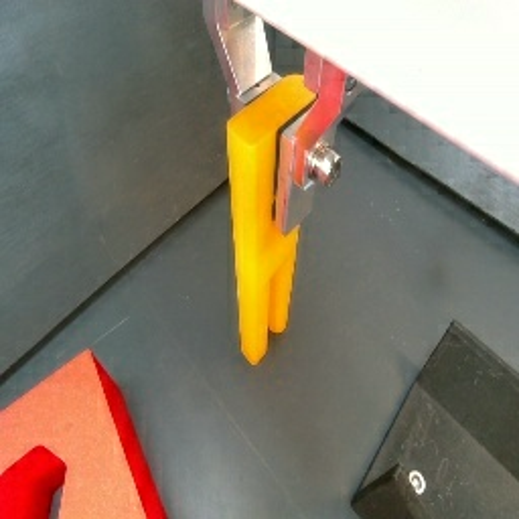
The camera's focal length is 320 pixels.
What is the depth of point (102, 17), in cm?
24.4
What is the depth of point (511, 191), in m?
0.272
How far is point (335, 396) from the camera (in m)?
0.221
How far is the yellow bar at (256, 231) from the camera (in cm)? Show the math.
Actual size ≈ 14.5 cm
Endpoints: (243, 354), (273, 88)
Apparent size = √((273 - 243)² + (354 - 88)²) = 268 px
Depth = focal length × actual size / apparent size = 320 × 14.5 / 268 = 17.3 cm
